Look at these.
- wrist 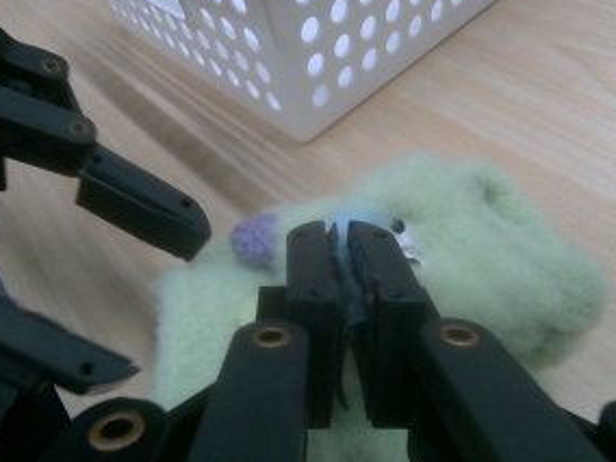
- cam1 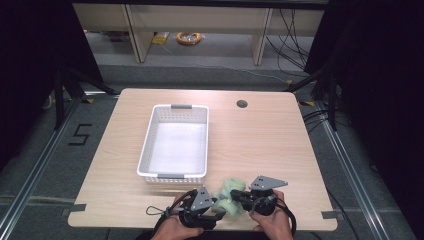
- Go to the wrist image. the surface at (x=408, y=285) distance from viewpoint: 3.0 inches
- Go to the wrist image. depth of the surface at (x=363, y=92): 8.5 inches
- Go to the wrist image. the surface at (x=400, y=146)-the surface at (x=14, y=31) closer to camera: The surface at (x=400, y=146)
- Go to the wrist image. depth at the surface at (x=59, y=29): 12.8 inches
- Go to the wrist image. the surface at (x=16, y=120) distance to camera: 4.8 inches
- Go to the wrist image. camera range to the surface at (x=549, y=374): 5.1 inches
